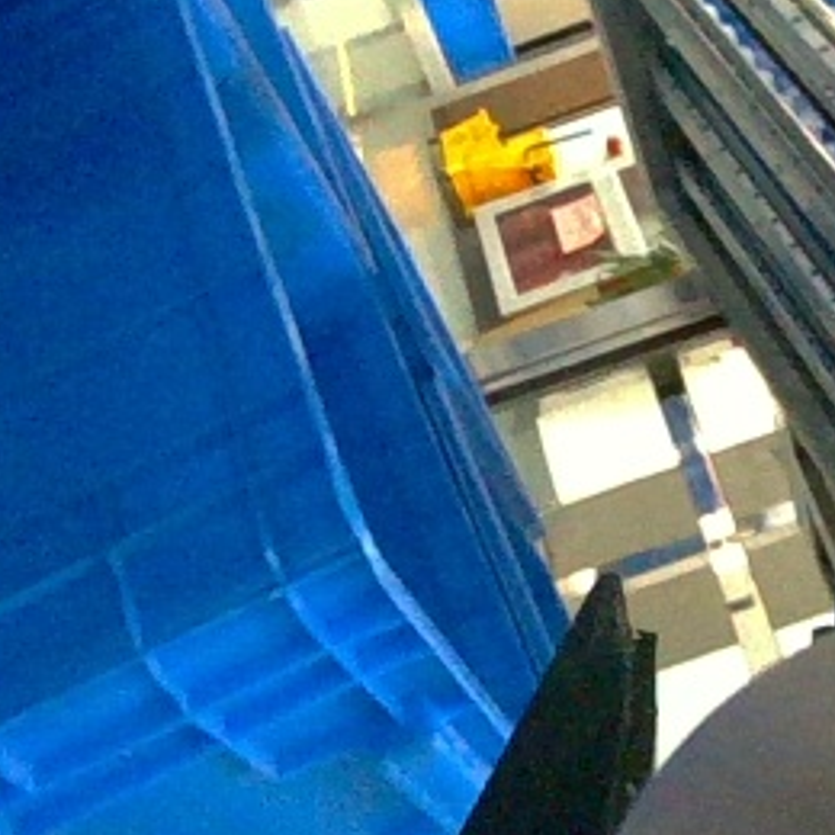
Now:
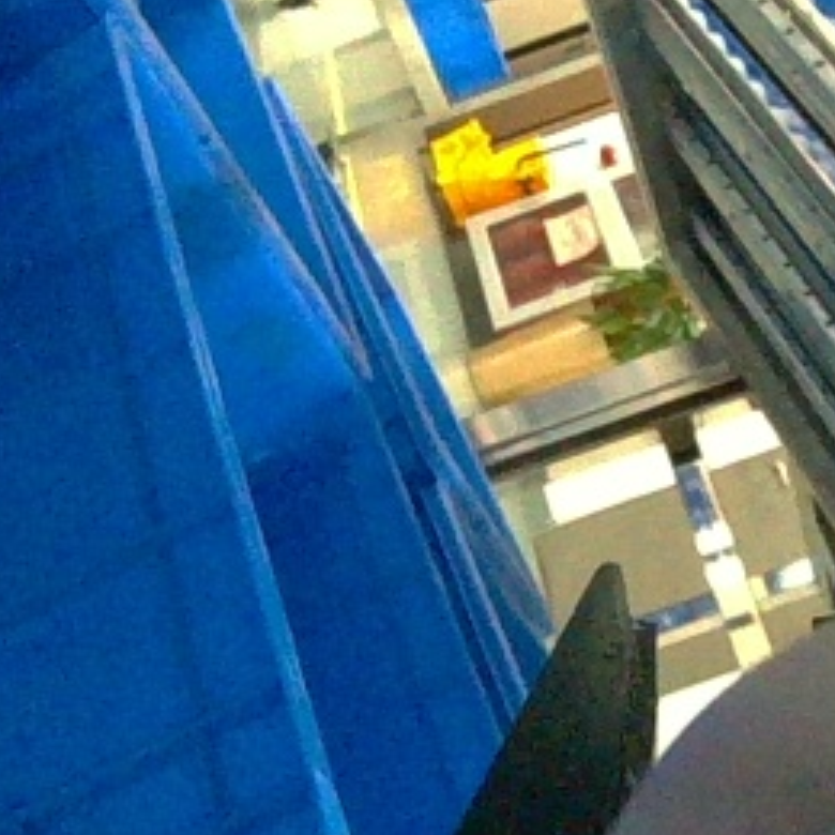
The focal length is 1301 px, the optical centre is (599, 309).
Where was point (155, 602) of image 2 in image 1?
[201, 339]
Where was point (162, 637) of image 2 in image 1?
[206, 362]
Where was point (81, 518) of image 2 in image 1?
[142, 286]
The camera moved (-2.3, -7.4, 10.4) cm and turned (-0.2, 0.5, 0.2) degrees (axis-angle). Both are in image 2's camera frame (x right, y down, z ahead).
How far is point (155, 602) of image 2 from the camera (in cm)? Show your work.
Match in image 1: (201, 339)
Lens distortion: small
Without the rotation = (201, 339) rotated by (0.2, -0.5, -0.2) degrees = (189, 336)
Disparity in y = 336 − 602 = -266 px
Pixels from centre = 336 − 309 = 27 px
Depth = (focal length × move down − pixels from centre × move ahead) ÷ disparity = (1301 × (-7.4) − 27 × 10.4) ÷ (-266) = (-9627.4 − 280.8) ÷ (-266) = -9908.2 ÷ (-266) = 37.2 cm
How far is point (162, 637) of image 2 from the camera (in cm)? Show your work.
Match in image 1: (206, 362)
Lens distortion: small
Without the rotation = (206, 362) rotated by (0.2, -0.5, -0.2) degrees = (194, 359)
Disparity in y = 359 − 637 = -278 px
Pixels from centre = 359 − 309 = 50 px
Depth = (focal length × move down − pixels from centre × move ahead) ÷ disparity = (1301 × (-7.4) − 50 × 10.4) ÷ (-278) = (-9627.4 − 520) ÷ (-278) = -10147.4 ÷ (-278) = 36.5 cm
